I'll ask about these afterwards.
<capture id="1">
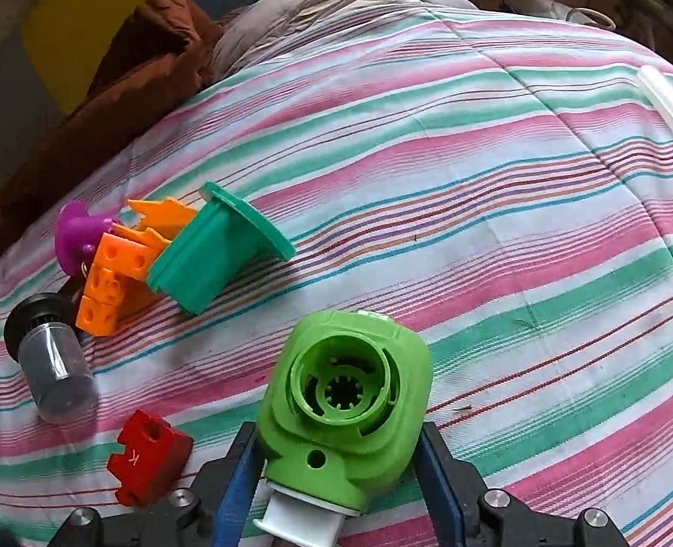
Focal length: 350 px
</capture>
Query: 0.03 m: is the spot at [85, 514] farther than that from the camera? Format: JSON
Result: {"result": true}
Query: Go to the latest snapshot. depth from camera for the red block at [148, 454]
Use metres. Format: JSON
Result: {"result_m": 0.123}
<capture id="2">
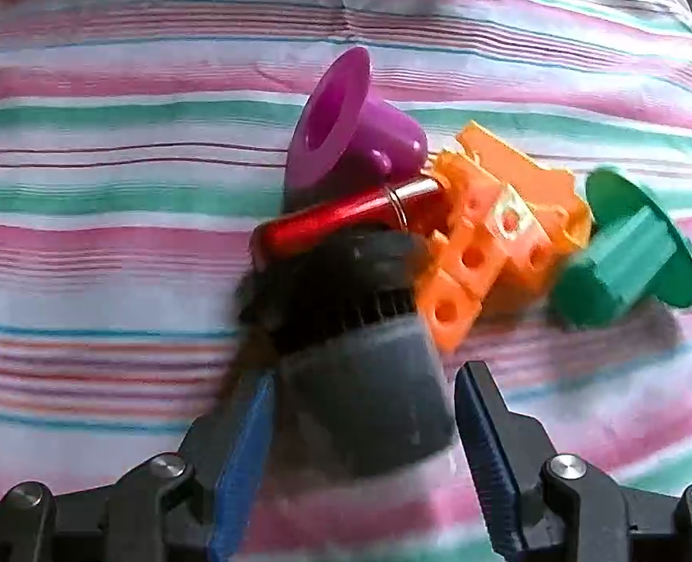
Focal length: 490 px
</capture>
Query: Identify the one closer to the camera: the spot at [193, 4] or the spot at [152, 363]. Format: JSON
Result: {"result": "spot at [152, 363]"}
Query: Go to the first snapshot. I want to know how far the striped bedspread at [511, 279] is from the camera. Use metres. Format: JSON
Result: {"result_m": 0.139}
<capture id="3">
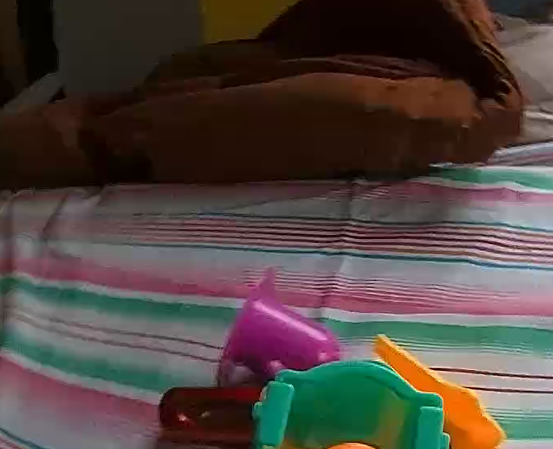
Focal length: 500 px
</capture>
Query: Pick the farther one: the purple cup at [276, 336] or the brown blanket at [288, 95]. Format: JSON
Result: {"result": "brown blanket"}
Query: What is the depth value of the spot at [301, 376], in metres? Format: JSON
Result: {"result_m": 0.101}
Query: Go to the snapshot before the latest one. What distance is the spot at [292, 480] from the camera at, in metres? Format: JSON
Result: {"result_m": 0.141}
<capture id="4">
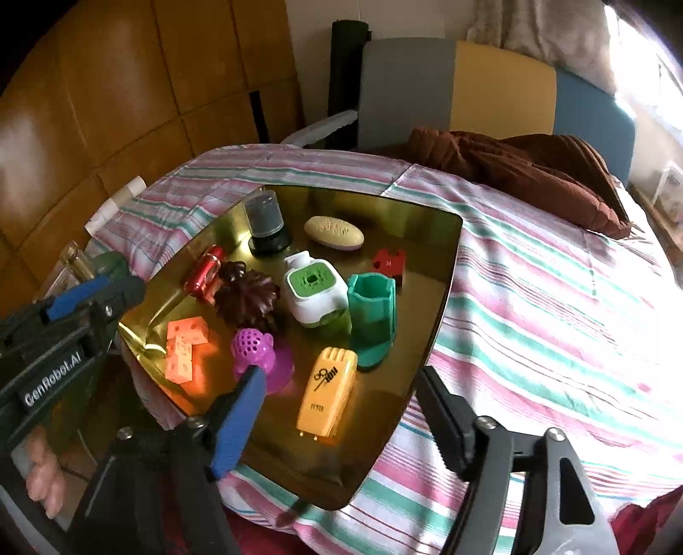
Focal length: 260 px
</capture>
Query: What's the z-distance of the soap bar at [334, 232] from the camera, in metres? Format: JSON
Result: {"result_m": 0.280}
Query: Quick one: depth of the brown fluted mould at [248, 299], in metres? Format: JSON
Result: {"result_m": 0.217}
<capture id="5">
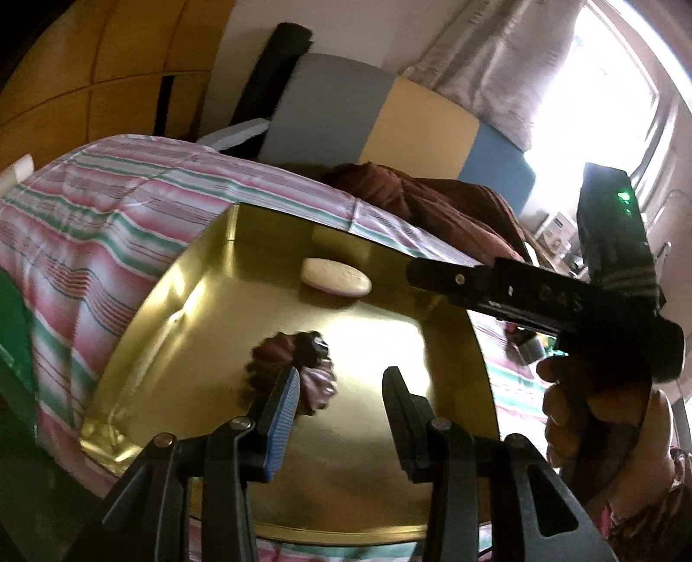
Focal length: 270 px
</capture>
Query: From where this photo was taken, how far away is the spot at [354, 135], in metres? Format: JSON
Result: {"result_m": 0.838}
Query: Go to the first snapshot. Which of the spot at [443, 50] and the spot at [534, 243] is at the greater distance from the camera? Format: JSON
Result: {"result": "spot at [443, 50]"}
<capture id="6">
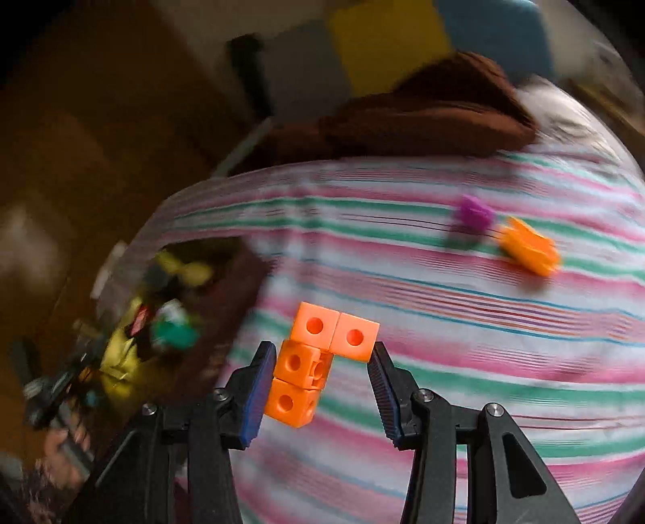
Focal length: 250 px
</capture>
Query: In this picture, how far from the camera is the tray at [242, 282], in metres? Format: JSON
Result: {"result_m": 0.255}
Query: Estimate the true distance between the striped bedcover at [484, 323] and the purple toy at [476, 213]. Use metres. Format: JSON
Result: {"result_m": 0.103}
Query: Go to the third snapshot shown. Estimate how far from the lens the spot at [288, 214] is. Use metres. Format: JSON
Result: {"result_m": 0.315}
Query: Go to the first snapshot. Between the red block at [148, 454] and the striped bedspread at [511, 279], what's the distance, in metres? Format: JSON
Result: {"result_m": 0.176}
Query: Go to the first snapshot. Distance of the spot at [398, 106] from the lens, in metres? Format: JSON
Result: {"result_m": 0.220}
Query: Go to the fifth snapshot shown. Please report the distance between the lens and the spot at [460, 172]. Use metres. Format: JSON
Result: {"result_m": 0.881}
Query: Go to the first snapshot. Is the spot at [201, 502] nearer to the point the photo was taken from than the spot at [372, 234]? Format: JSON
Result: {"result": true}
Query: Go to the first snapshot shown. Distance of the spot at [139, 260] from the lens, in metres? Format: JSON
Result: {"result_m": 0.179}
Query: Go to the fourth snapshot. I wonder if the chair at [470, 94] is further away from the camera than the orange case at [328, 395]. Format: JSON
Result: {"result": true}
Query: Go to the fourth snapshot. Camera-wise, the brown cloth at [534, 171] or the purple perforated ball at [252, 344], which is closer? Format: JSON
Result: {"result": "purple perforated ball"}
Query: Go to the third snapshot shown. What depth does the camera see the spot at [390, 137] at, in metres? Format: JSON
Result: {"result_m": 0.290}
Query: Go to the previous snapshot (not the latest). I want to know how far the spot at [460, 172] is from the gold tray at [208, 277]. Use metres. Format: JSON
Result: {"result_m": 1.001}
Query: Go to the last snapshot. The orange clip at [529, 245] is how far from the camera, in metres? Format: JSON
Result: {"result_m": 0.166}
